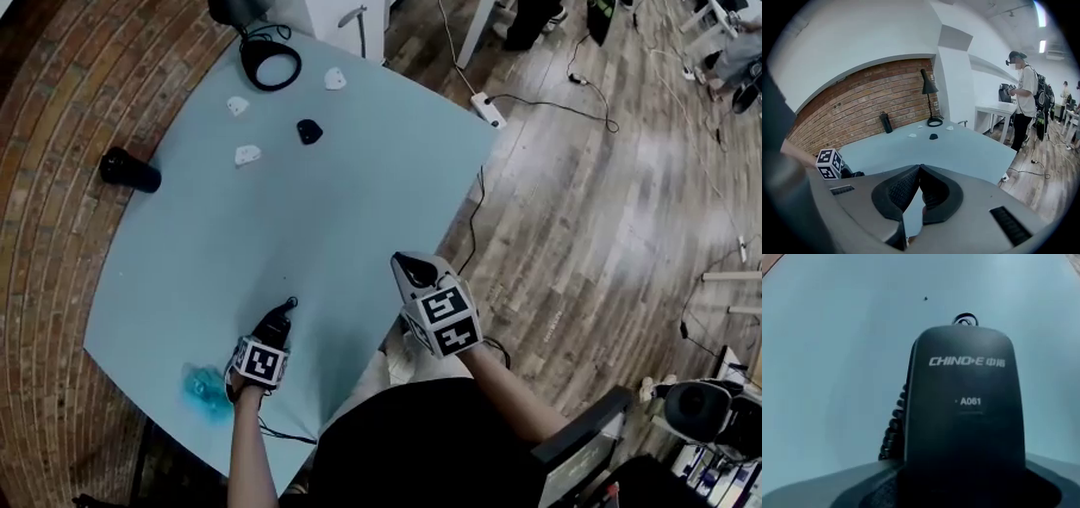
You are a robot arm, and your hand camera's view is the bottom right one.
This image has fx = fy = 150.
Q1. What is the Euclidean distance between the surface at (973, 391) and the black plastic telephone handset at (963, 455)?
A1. The distance is about 36 mm.

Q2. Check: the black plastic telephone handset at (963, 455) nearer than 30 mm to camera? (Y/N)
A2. N

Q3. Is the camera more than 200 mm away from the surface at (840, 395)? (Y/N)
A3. N

